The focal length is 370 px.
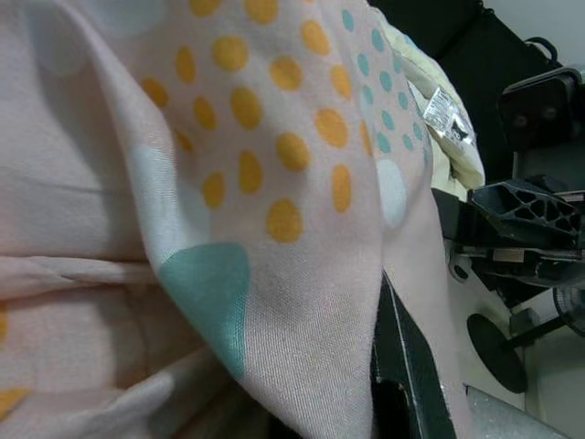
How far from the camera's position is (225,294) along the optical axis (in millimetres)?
66

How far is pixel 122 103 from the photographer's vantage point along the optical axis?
7.5 cm

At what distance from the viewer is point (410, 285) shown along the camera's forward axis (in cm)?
10.5

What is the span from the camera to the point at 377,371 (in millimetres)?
65

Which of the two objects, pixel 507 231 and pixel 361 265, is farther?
pixel 507 231

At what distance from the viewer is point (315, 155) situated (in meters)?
0.066

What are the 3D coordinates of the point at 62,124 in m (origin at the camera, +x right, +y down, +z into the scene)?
(-0.050, -0.020, 0.080)

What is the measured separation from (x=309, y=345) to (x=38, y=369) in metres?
0.052

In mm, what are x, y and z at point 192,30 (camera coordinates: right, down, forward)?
(-21, -38, 75)

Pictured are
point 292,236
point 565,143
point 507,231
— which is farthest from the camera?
point 565,143

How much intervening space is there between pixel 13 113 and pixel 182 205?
0.040 m

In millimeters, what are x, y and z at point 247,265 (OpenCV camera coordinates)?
(-9, 8, 66)

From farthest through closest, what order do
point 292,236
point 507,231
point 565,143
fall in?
point 565,143 → point 507,231 → point 292,236

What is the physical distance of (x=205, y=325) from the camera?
2.58 inches

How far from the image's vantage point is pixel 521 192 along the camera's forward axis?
0.138 metres

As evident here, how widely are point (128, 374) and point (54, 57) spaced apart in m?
0.070

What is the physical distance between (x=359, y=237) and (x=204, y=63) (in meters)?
0.045

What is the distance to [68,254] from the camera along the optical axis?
0.078 meters

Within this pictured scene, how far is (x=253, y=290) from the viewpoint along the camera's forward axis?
65 mm

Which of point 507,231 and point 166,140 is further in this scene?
point 507,231

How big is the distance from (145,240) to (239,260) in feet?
0.067

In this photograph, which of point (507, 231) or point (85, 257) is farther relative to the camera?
point (507, 231)

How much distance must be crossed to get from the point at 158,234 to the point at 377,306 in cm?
4.4
